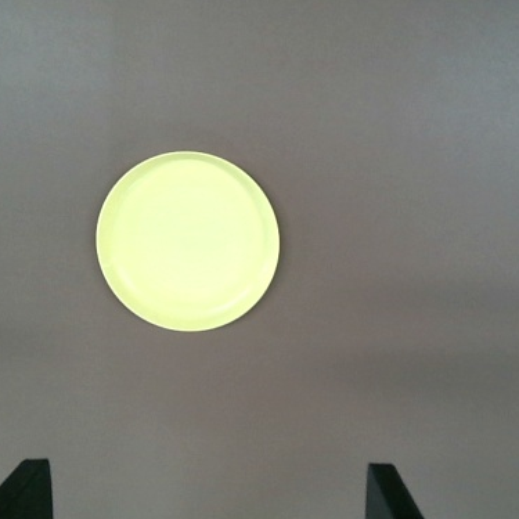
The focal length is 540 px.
Q1. Wider than 13 inches? I mean the yellow plate seen at <186, 231>.
A1. no

Q2. Could you estimate how far the yellow plate seen at <186, 231> is from the camera, in inches?
A2. Roughly 21.8 inches.

